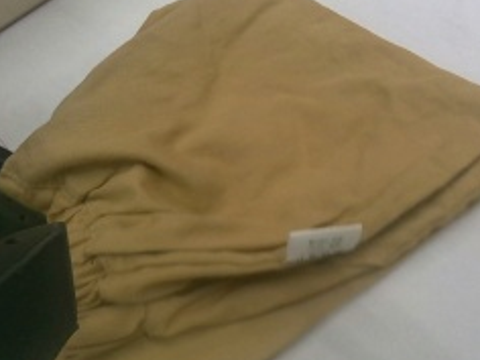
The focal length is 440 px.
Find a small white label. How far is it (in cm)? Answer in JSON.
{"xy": [316, 243], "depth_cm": 15.7}
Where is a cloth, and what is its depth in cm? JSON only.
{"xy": [259, 125], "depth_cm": 20.6}
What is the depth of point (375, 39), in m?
0.225
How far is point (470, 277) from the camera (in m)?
0.172
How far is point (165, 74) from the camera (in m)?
0.209
